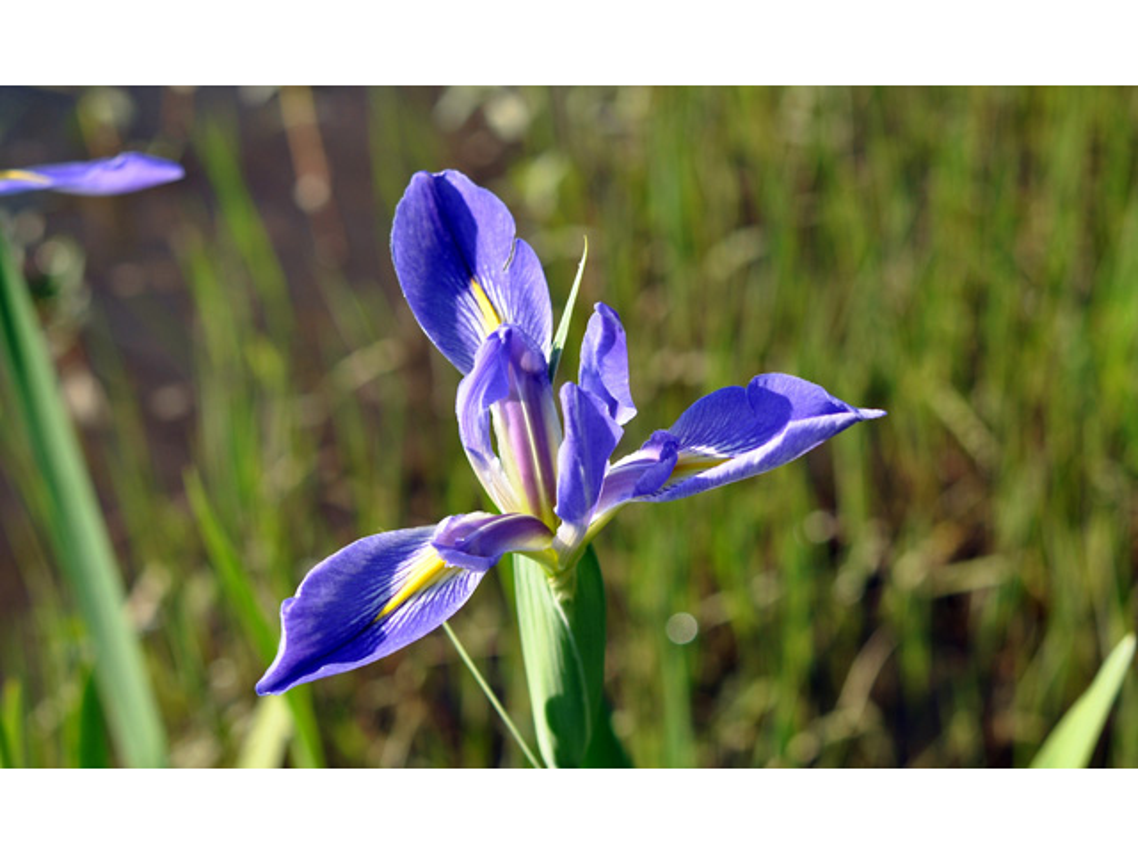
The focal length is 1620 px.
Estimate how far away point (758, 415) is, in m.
0.404
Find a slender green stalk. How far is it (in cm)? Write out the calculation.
Location: (491, 696)
Opposite edges: (443, 623), (537, 767)
Span in pixels = sqrt((537 - 443)**2 + (767 - 623)**2) = 172 px
Actual span ~ 4.5 cm
Distance = focal length * actual span / span in pixels = 1620 * 4.5 / 172 = 42.4 cm
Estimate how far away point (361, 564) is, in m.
0.398
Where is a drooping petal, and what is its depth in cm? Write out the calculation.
Location: (388, 591)
Opposite edges: (256, 687), (527, 516)
Span in pixels = sqrt((527 - 256)**2 + (687 - 516)**2) = 320 px
Actual span ~ 7.8 cm
Distance = focal length * actual span / span in pixels = 1620 * 7.8 / 320 = 39.5 cm
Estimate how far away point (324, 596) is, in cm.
38.6
